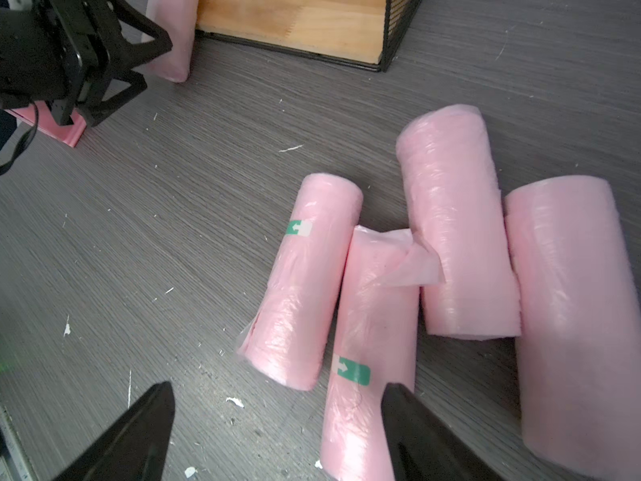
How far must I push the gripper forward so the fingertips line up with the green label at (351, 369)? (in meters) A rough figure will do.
About 0.05 meters.
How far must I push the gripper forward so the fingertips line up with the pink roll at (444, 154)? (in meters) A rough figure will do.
About 0.12 meters.
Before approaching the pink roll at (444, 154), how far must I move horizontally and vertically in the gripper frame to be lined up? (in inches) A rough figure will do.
Right by 4 inches, up by 2 inches.
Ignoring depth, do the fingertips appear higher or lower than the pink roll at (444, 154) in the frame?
Lower.
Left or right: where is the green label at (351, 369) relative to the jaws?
Right.
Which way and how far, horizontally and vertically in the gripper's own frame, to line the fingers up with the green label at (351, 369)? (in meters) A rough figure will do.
Right by 0.04 meters, down by 0.04 meters.
